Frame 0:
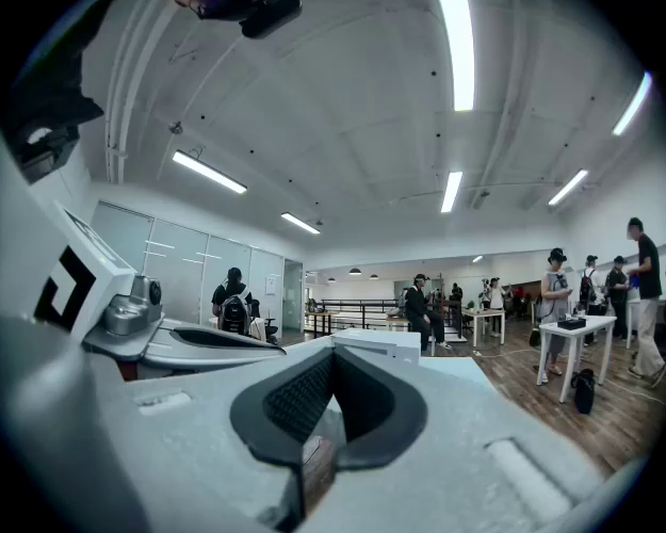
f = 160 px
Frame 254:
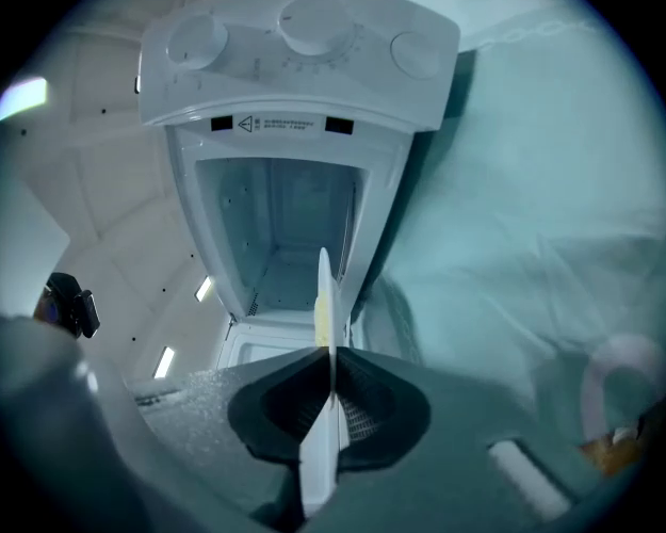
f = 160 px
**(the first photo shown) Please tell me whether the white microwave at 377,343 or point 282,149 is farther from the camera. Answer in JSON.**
{"estimate": "point 282,149"}

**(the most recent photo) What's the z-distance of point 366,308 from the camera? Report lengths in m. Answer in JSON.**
{"estimate_m": 0.25}

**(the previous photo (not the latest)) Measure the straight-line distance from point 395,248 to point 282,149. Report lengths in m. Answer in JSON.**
{"estimate_m": 3.55}

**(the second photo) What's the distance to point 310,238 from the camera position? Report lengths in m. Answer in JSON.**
{"estimate_m": 0.45}

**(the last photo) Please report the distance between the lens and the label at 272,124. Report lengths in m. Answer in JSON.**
{"estimate_m": 0.09}

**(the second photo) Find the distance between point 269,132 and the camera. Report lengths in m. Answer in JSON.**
{"estimate_m": 0.10}

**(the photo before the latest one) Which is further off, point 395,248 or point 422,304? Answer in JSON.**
{"estimate": "point 395,248"}

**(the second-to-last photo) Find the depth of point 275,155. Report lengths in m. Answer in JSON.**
{"estimate_m": 2.54}

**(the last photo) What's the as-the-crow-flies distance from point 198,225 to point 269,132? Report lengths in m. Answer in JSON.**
{"estimate_m": 0.13}

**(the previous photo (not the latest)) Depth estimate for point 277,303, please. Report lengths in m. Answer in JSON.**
{"estimate_m": 4.24}

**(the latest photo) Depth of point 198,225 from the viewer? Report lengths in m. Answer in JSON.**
{"estimate_m": 0.15}

